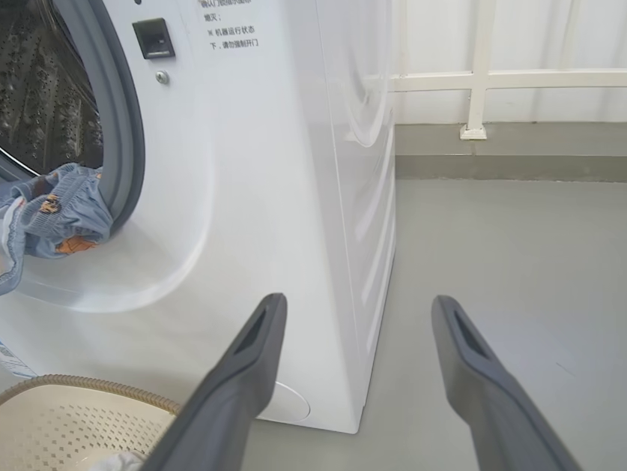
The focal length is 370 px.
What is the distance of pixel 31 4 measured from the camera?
0.551 m

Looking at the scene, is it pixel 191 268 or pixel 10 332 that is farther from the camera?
pixel 10 332

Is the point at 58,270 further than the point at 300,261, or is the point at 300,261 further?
the point at 58,270

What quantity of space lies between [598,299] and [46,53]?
3.142 ft

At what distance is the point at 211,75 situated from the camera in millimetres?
217

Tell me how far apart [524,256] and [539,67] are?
50.6 cm

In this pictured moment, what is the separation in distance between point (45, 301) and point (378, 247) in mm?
400

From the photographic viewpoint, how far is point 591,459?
0.382m

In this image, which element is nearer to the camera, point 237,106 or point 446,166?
point 237,106

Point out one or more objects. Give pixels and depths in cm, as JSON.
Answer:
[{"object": "basket", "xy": [40, 425], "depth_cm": 46.2}]

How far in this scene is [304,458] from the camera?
45.0cm

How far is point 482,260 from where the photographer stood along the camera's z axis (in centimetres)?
68.4

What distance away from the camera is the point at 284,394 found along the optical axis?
42.1 centimetres

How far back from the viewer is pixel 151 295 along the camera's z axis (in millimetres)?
375

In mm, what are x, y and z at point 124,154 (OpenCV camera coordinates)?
(-143, -61, 291)

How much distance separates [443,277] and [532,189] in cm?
39.8

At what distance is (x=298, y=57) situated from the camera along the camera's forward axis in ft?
0.675

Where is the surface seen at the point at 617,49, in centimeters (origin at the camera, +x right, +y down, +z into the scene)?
(70.9, -43.6, 78.2)
